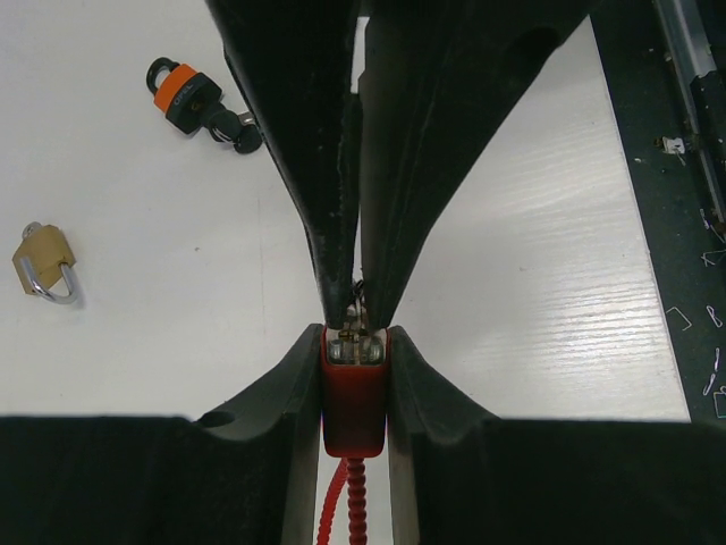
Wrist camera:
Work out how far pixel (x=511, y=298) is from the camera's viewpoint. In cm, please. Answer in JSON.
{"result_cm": 25.7}
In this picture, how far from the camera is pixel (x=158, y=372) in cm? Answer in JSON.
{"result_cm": 32.5}
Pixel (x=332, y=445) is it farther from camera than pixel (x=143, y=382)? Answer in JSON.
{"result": false}
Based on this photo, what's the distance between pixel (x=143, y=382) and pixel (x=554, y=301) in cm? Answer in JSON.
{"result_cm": 29.1}
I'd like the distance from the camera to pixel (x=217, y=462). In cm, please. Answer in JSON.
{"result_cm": 4.6}
